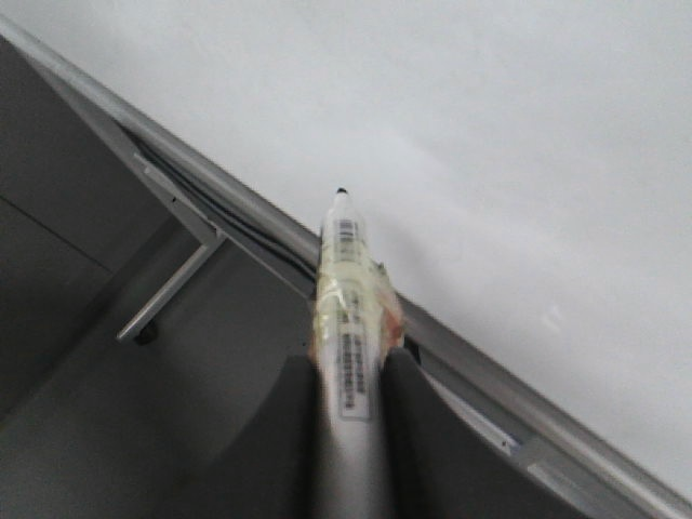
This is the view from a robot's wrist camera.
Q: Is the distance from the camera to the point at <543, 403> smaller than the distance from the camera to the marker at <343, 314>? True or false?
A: False
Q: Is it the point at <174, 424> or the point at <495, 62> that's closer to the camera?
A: Between the point at <495, 62> and the point at <174, 424>, the nearer to the camera turns out to be the point at <495, 62>.
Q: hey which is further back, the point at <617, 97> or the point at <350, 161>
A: Between the point at <617, 97> and the point at <350, 161>, the greater distance from the camera belongs to the point at <350, 161>.
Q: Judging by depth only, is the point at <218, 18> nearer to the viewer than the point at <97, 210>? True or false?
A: True
